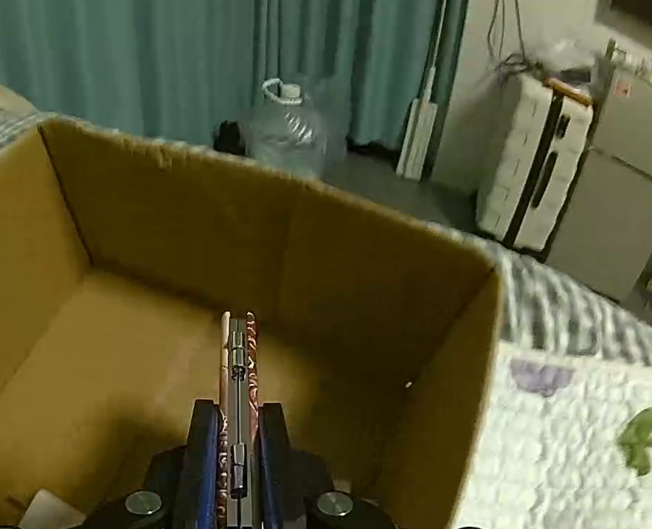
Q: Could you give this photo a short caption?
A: A gripper holds a thin hinged object over an open cardboard box in a room with teal curtains.
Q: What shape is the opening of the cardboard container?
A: Roughly rectangular
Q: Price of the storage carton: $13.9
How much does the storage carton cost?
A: $13.9
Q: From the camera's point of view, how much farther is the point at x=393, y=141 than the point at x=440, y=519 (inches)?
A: 77.2 inches
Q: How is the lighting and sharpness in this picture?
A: The indoor lighting is rather dim, and the image looks a bit soft and grainy.
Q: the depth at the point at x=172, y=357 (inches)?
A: 9.2 inches
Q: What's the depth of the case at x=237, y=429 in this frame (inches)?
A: 4.2 inches
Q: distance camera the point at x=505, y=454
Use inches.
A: 8.9 inches
